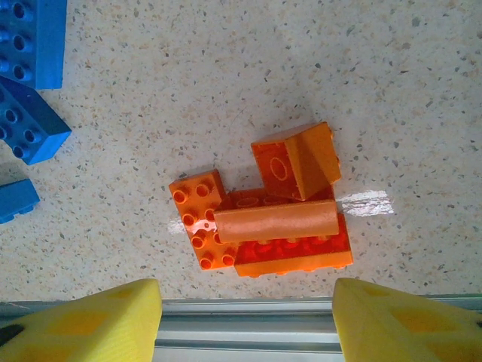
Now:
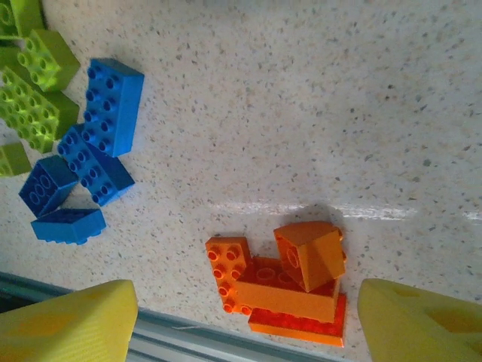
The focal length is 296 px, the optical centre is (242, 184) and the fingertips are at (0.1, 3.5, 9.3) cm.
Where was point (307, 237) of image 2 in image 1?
[295, 131]
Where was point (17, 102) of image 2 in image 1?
out of view
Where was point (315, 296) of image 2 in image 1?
[312, 204]
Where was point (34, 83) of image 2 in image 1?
out of view
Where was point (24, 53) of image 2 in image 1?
out of view
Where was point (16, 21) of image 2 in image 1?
out of view
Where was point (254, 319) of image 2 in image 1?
[241, 260]
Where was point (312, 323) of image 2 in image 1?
[313, 243]
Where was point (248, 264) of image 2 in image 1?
[224, 198]
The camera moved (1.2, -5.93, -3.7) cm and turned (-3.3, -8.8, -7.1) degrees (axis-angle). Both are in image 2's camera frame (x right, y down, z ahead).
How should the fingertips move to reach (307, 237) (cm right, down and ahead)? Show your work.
Same point in image 1: (295, 131)
Lens distortion: small
With the camera's turn undone = (295, 131) rotated by (3.3, 8.8, 7.1) degrees = (352, 121)
Shift in y = 121 - 237 = -116 px
Pixels from centre = 121 - 184 = -63 px
Depth = (focal length × move down - pixels from centre × move ahead) / shift = (296 × (-5.93) - (-63) × (-3.7)) / (-116) = (-1755.28 - 233.1) / (-116) = -1988.38 / (-116) = 17.1 cm
Right of the camera = (x - centre x) × depth / focal length = (307 - 242) × 17.1 / 296 = 3.8 cm
Down from the camera = (y - centre y) × depth / focal length = (237 - 184) × 17.1 / 296 = 3.1 cm
Offset = (right, down, depth) - fingertips = (3.8, 3.1, 17.1) - (0.1, 3.5, 9.3) = (3.7, -0.4, 7.8) cm
Is that point where the fingertips would close? no
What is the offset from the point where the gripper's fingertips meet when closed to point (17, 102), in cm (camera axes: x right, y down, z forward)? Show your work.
Same point in image 1: out of view, so can't triangulate
Estimated depth ≈ 24.1 cm
Right of the camera ≈ -18.6 cm
Down from the camera ≈ -6.7 cm
Offset = (right, down, depth) - fingertips = (-18.6, -6.7, 24.1) - (0.1, 3.5, 9.3) = (-18.7, -10.2, 14.8) cm
Is that point where the fingertips would close? no
